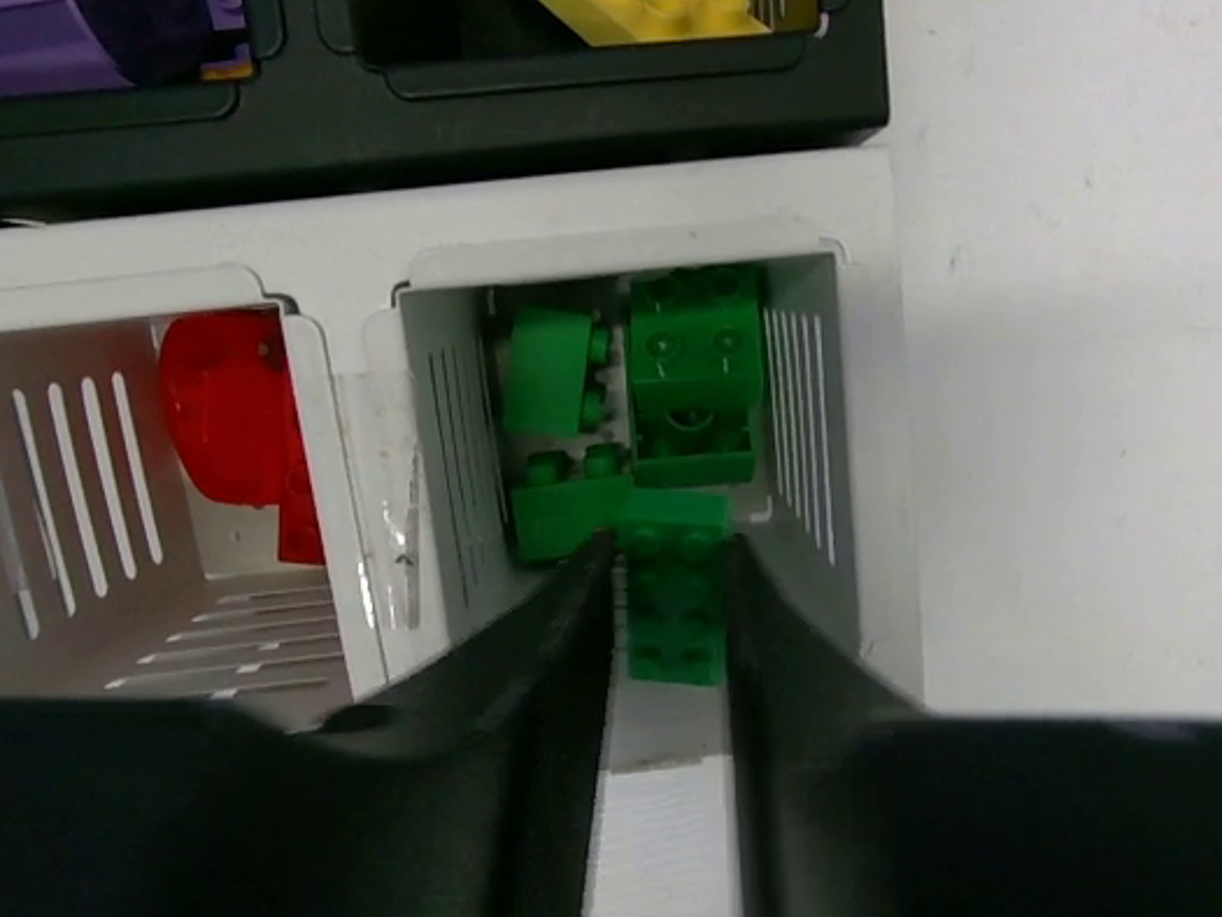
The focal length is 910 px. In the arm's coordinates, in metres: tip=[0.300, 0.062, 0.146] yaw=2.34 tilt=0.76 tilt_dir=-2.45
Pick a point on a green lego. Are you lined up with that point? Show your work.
Green lego: at (678, 629)
Going straight down, the gripper lands at: (667, 541)
Error right in the picture ~ 0.002 m
Error up in the picture ~ -0.016 m
Picture right, in the arm's axes = (cos(yaw), sin(yaw)) = (cos(2.34), sin(2.34)) = (-0.696, 0.718)
Picture up, in the arm's axes = (-sin(yaw), cos(yaw)) = (-0.718, -0.696)
Move = error right * picture right + error up * picture up = 0.002 * (-0.696, 0.718) + (-0.016) * (-0.718, -0.696) = (0.010, 0.013) m
Target = tip + move = (0.300, 0.062) + (0.010, 0.013) = (0.310, 0.075) m
Length of the move = sqrt(0.010**2 + 0.013**2) = 0.016 m
Lined up (within 0.02 m)? 0.016 < 0.02, so yes
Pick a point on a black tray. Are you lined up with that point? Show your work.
Black tray: at (548, 119)
Going straight down, the gripper lands at: (667, 541)
Error right in the picture ~ -0.020 m
Error up in the picture ~ 0.069 m
Picture right, in the arm's axes = (cos(yaw), sin(yaw)) = (cos(2.34), sin(2.34)) = (-0.696, 0.718)
Picture up, in the arm's axes = (-sin(yaw), cos(yaw)) = (-0.718, -0.696)
Move = error right * picture right + error up * picture up = -0.020 * (-0.696, 0.718) + 0.069 * (-0.718, -0.696) = (-0.036, -0.062) m
Target = tip + move = (0.300, 0.062) + (-0.036, -0.062) = (0.264, 0.000) m
Length of the move = sqrt((-0.036)**2 + (-0.062)**2) = 0.072 m
Lined up (within 0.02 m)? 0.072 >= 0.02, so no
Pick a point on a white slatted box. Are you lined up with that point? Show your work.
White slatted box: at (199, 259)
Going straight down, the gripper lands at: (667, 541)
Error right in the picture ~ -0.076 m
Error up in the picture ~ 0.046 m
Picture right, in the arm's axes = (cos(yaw), sin(yaw)) = (cos(2.34), sin(2.34)) = (-0.696, 0.718)
Picture up, in the arm's axes = (-sin(yaw), cos(yaw)) = (-0.718, -0.696)
Move = error right * picture right + error up * picture up = -0.076 * (-0.696, 0.718) + 0.046 * (-0.718, -0.696) = (0.020, -0.087) m
Target = tip + move = (0.300, 0.062) + (0.020, -0.087) = (0.320, -0.025) m
Length of the move = sqrt(0.020**2 + (-0.087)**2) = 0.089 m
Lined up (within 0.02 m)? 0.089 >= 0.02, so no
